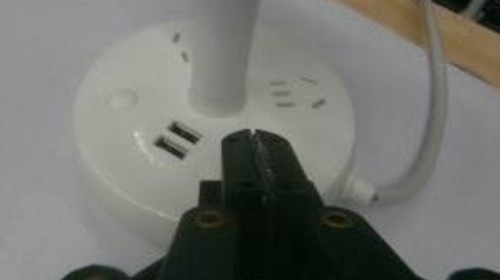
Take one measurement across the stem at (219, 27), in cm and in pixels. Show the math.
Physical size ≈ 2.0 cm
Edge pixels: (192, 27), (254, 29)
Apparent size = √((254 - 192)² + (29 - 27)²) = 62 px
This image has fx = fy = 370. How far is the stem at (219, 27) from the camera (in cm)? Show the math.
Distance = focal length × physical size / apparent size = 370 × 2.0 / 62 = 11.9 cm
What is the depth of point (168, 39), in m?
0.173
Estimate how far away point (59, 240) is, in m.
0.141
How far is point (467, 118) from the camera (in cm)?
19.9
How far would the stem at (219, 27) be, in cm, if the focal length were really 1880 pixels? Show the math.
Distance = focal length × physical size / apparent size = 1880 × 2.0 / 62 = 60.6 cm
